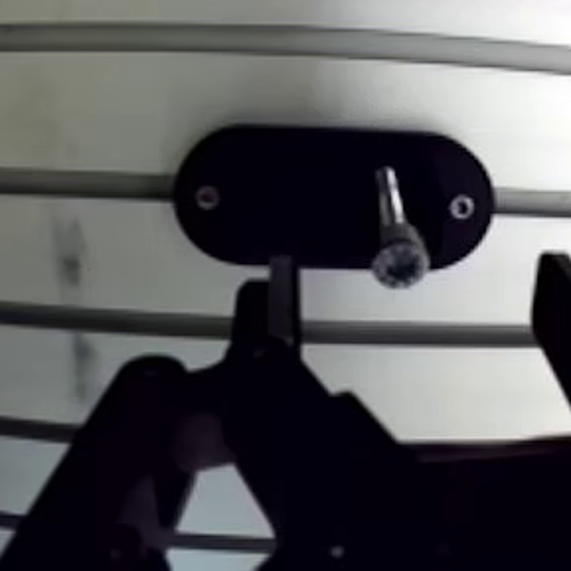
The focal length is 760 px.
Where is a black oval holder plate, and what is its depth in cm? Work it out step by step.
Pixel: (285, 174)
Endpoints: (172, 193), (492, 204)
Size in the image = √((492 - 172)² + (204 - 193)²) = 320 px
True size ≈ 10.4 cm
Distance = focal length × true size / size in the image = 760 × 10.4 / 320 = 24.7 cm
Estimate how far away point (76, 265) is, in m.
0.259
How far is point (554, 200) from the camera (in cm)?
26.0
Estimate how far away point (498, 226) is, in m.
0.255
